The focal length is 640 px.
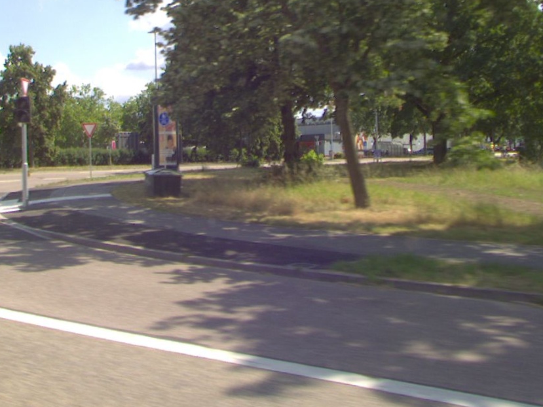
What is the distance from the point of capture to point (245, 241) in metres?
11.2

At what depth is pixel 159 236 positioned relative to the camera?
38.6 feet

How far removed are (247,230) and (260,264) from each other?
3.21 m

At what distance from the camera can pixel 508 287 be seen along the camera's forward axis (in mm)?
7939

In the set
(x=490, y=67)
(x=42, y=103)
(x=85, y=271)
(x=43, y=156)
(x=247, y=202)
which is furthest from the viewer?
(x=43, y=156)

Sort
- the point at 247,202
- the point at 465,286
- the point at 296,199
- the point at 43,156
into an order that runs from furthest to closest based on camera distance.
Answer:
the point at 43,156, the point at 296,199, the point at 247,202, the point at 465,286

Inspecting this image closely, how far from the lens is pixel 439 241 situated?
11.4m

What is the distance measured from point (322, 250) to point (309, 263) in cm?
112

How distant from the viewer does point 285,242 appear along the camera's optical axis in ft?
36.7

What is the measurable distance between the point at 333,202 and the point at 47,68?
49715mm

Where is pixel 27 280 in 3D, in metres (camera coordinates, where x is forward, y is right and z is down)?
(8.02, -3.14, 0.96)

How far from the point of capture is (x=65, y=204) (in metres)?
18.0

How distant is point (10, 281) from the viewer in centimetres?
795

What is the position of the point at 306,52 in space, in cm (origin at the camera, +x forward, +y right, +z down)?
(1288, 68, -291)

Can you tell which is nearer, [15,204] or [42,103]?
[15,204]

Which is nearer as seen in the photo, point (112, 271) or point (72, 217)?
point (112, 271)

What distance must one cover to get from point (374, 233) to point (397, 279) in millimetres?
3778

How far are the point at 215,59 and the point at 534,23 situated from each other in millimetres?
21480

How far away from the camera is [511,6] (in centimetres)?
1198

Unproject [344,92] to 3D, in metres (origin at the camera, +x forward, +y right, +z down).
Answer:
(12.49, 1.36, -2.05)

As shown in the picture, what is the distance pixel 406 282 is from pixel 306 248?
272 centimetres

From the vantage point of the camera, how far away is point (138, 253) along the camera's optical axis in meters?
10.5

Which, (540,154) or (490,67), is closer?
(490,67)
